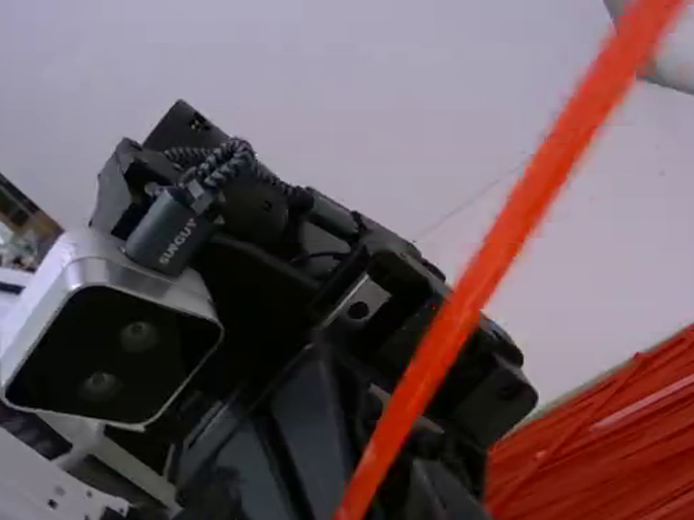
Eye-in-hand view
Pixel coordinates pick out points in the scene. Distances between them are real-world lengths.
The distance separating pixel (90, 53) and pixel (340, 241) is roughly 25.0 inches.
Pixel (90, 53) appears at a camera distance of 27.0 inches.
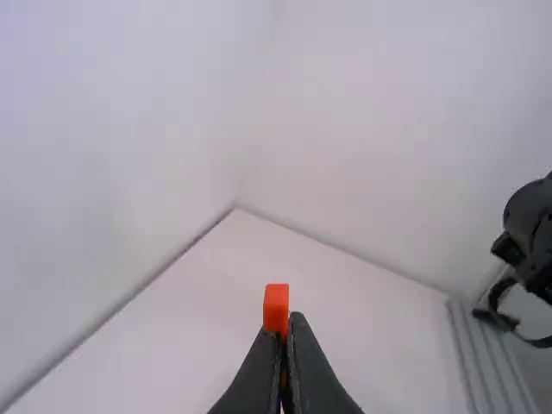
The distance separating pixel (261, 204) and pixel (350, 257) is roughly 12.4 inches.
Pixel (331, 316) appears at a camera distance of 29.8 inches.
